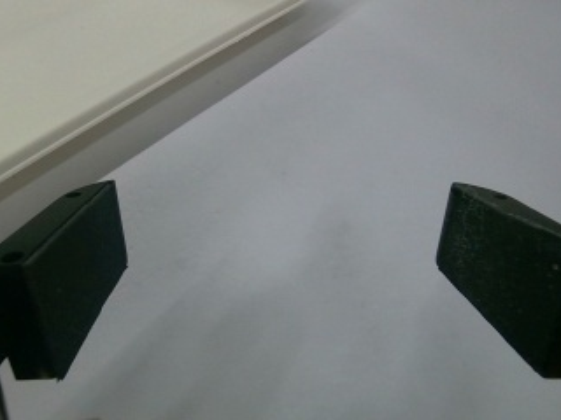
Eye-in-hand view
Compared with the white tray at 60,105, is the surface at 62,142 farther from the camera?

Nope.

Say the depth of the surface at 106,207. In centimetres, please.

9

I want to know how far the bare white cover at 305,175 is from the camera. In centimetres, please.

17

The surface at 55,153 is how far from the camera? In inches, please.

6

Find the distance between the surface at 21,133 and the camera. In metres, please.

0.16

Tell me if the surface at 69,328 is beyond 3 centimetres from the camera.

Yep.

